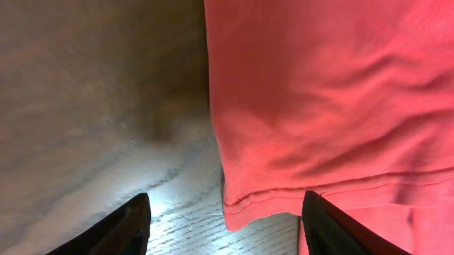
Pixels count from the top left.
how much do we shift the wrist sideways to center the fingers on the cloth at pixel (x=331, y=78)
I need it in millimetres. 60 millimeters right
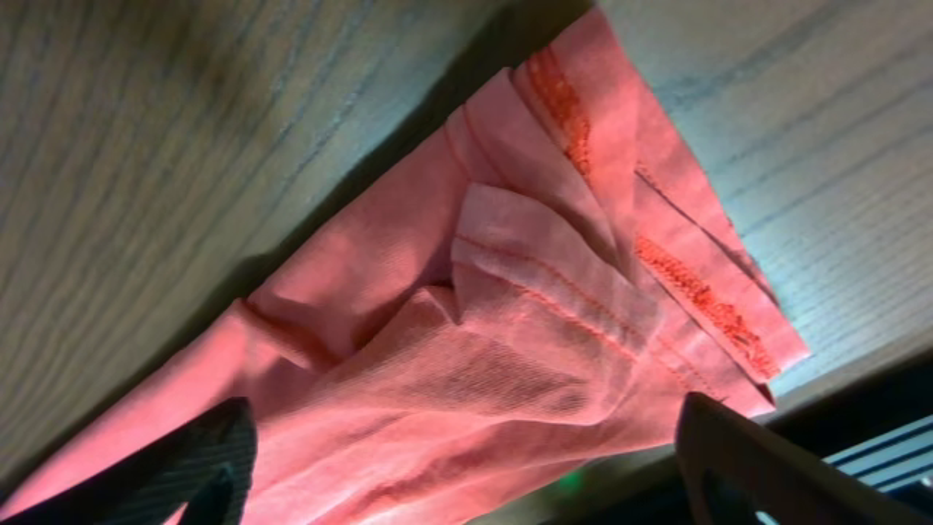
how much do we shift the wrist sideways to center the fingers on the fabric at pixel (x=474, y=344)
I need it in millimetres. 3 millimeters right
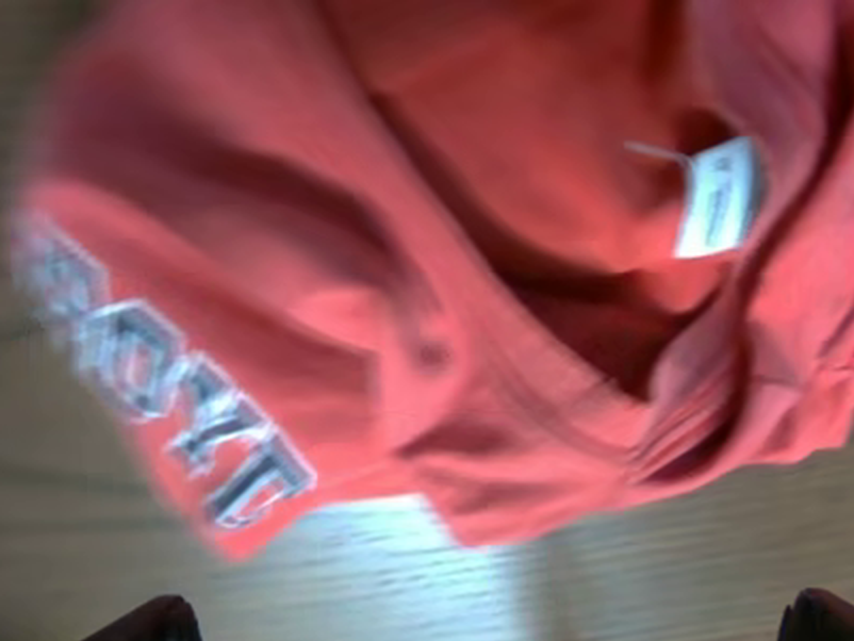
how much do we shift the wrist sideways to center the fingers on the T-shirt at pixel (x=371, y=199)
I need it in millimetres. 25 millimeters left
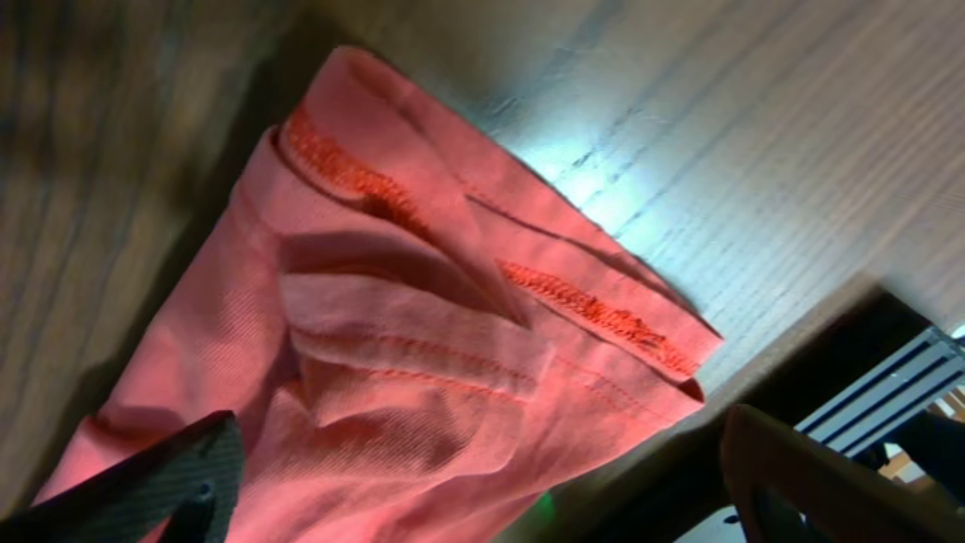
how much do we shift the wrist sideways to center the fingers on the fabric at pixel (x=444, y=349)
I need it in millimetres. 8 millimeters left
